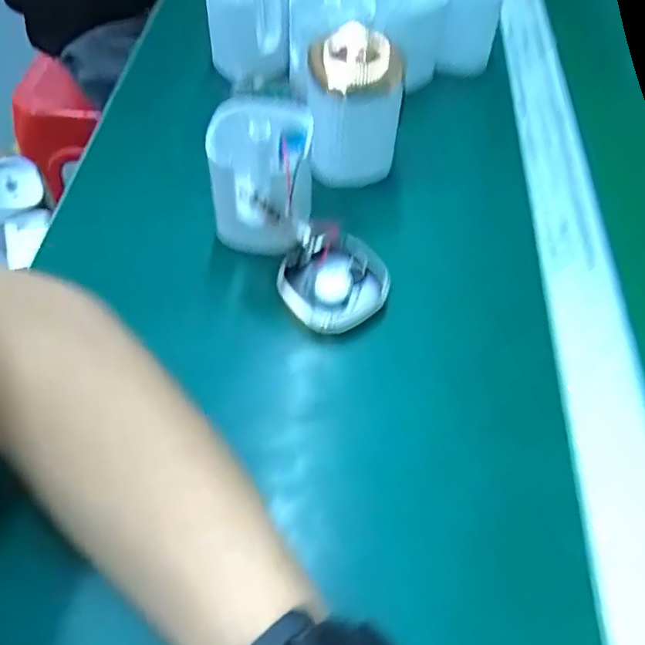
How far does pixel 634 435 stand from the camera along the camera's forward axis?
0.37 m

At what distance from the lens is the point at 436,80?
487 millimetres

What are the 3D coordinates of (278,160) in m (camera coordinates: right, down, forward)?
(-0.024, -0.086, 0.328)

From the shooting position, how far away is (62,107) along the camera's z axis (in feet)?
2.86

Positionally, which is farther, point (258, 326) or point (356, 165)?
point (356, 165)

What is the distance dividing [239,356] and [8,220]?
48.5 centimetres

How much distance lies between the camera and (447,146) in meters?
0.43

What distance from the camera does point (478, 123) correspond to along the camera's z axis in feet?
1.50

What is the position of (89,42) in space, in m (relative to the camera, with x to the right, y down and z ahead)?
(-0.276, -0.331, 0.734)

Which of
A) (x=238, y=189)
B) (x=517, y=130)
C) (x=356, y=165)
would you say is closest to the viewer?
(x=238, y=189)

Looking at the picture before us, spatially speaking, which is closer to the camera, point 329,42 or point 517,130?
point 329,42

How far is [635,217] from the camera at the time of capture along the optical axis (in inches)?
15.74

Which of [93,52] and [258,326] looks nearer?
[258,326]

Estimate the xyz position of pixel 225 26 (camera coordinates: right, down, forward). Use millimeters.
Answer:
(-74, -225, 470)

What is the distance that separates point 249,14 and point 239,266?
219mm

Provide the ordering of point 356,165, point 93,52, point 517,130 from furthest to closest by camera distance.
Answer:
point 93,52
point 517,130
point 356,165

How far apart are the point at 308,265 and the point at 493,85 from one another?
0.830ft

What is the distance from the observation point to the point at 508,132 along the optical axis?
1.479 feet

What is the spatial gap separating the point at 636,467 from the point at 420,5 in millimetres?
340

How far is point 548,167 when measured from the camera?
1.400 feet

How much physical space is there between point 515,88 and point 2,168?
525mm

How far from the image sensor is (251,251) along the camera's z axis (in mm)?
366

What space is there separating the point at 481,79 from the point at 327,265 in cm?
24.8
